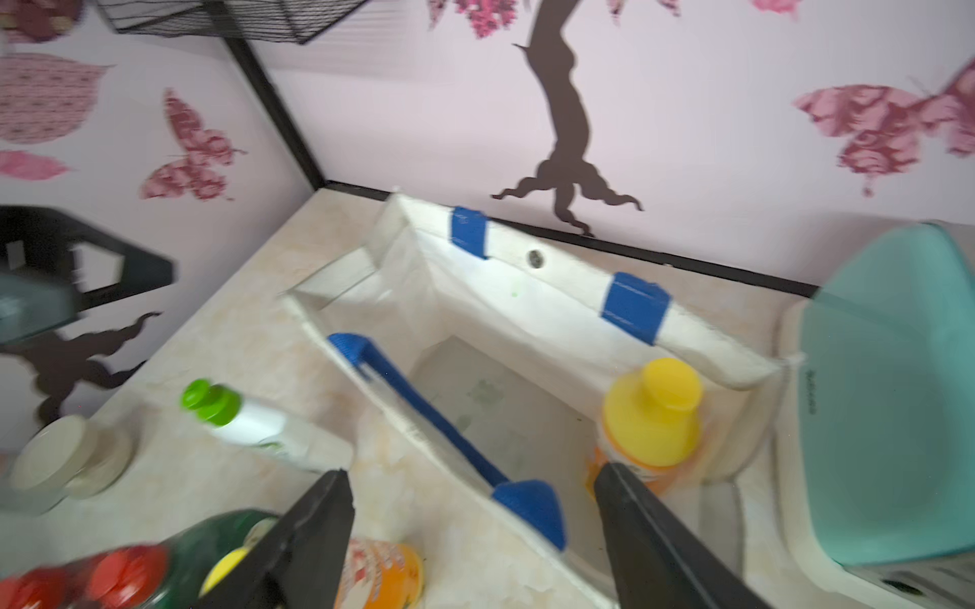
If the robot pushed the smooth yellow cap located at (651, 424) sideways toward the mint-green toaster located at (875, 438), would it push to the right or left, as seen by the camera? Right.
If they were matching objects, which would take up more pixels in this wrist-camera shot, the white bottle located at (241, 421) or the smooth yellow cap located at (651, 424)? The smooth yellow cap.
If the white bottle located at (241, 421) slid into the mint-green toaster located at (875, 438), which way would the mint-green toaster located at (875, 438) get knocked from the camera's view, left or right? Right.
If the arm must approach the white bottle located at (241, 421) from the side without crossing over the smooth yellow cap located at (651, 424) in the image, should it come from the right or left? Left.
